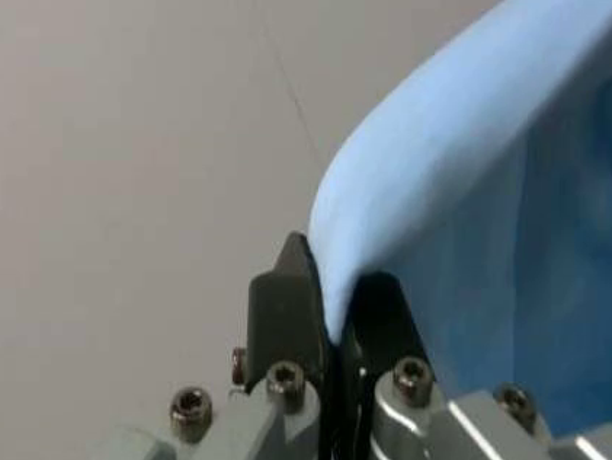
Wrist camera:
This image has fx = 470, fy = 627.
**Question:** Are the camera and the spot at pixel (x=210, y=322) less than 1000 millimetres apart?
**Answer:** yes

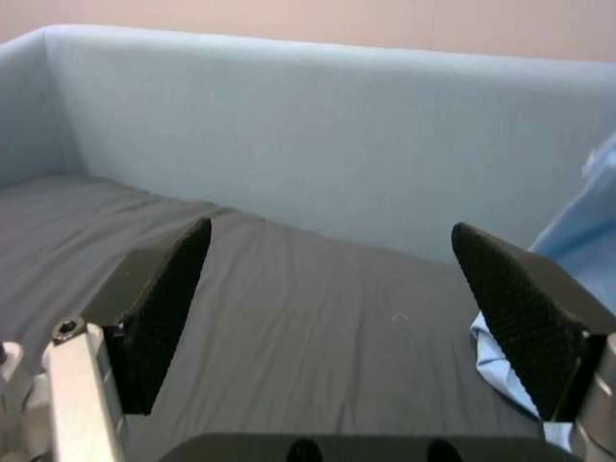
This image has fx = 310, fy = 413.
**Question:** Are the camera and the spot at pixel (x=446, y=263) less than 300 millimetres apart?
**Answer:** no

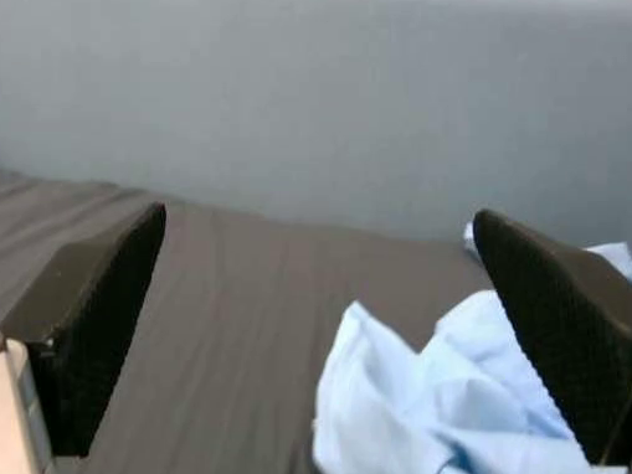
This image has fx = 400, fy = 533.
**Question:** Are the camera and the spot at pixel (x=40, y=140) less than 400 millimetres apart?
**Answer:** no

